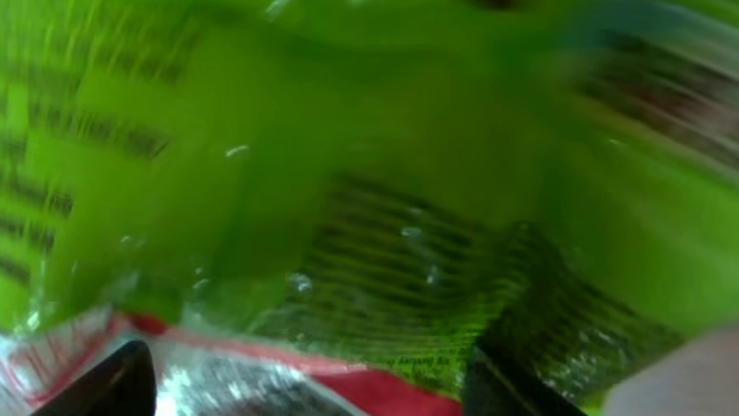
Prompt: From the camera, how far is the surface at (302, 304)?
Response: around 4.5 in

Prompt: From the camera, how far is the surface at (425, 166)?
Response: around 4.0 in

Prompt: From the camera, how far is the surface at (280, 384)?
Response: around 5.0 in

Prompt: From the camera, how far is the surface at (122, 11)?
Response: around 3.8 in

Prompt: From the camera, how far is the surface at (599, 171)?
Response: around 4.0 in

